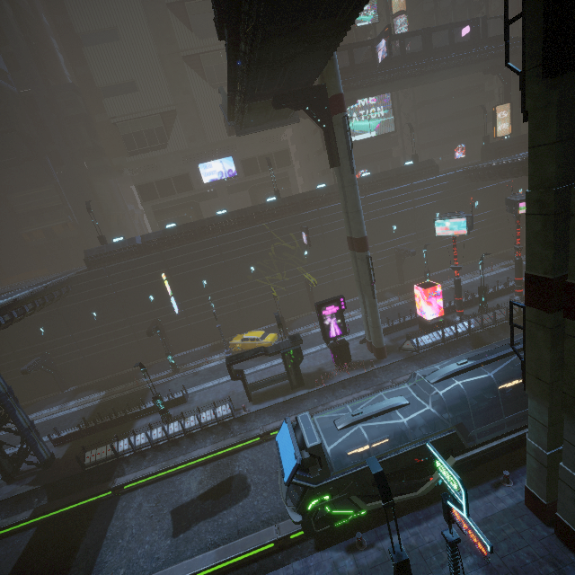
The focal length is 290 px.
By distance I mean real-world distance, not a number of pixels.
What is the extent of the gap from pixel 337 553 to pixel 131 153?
49291 millimetres

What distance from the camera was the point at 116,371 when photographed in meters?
33.5

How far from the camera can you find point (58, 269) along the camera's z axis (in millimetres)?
42781

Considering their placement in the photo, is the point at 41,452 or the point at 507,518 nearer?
the point at 507,518

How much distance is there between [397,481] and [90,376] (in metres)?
34.5

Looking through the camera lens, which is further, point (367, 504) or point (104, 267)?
point (104, 267)

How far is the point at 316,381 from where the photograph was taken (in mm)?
22047

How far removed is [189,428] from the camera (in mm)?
20984

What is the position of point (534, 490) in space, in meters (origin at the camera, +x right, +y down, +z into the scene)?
(9.53, 7.83, 11.11)

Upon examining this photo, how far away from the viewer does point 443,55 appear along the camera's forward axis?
1268 inches

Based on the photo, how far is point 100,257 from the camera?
3052cm

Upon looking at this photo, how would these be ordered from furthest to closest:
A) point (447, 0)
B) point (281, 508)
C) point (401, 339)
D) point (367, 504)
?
point (447, 0) → point (401, 339) → point (281, 508) → point (367, 504)

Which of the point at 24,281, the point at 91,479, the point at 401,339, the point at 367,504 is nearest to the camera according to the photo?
the point at 367,504

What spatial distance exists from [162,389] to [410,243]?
32.8 metres

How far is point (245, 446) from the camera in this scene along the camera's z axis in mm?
19594

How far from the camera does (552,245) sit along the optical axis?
7844 mm

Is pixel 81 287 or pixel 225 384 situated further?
pixel 81 287

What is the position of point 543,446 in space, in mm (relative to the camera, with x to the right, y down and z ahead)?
(9023, 5597, 10148)

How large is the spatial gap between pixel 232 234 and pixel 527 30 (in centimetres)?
2775

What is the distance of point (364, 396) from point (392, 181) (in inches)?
1020

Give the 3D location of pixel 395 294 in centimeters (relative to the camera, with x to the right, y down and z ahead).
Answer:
(1310, 82, 3478)

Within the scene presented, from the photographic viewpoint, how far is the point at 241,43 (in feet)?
40.3

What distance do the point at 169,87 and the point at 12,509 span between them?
156ft
